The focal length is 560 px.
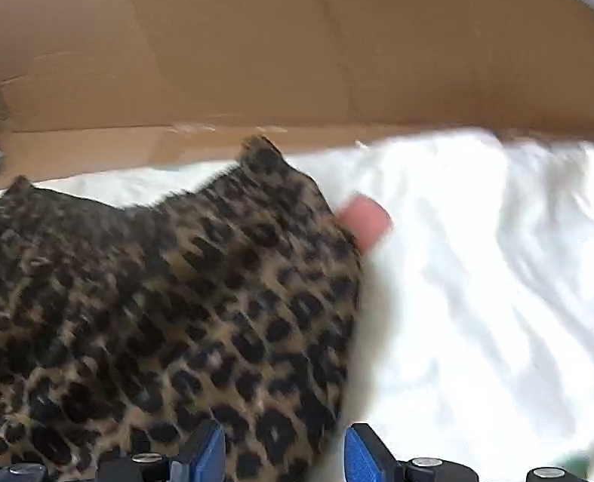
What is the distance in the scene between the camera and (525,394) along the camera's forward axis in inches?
10.92

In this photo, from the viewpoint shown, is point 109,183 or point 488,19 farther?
point 109,183

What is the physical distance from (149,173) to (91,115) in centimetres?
19.3

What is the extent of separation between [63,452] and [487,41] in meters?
0.408

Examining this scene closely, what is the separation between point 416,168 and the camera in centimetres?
41.1

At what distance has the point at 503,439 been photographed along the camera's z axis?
26.5 centimetres

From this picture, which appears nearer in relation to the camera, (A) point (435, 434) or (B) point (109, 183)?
(A) point (435, 434)

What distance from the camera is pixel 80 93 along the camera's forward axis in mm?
620

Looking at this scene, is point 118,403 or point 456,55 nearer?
point 118,403

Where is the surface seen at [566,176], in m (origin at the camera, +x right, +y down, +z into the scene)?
(0.188, -0.049, 0.364)

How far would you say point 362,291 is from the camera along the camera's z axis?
35.6 centimetres

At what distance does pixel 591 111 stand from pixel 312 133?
0.247 meters

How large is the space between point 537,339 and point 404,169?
0.556 ft

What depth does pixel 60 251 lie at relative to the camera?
1.390ft

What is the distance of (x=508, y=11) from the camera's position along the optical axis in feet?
1.195

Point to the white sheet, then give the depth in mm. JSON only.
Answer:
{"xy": [512, 281], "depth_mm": 319}

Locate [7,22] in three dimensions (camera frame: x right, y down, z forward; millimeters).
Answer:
(-338, -268, 571)

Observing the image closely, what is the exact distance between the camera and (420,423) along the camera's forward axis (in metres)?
0.287
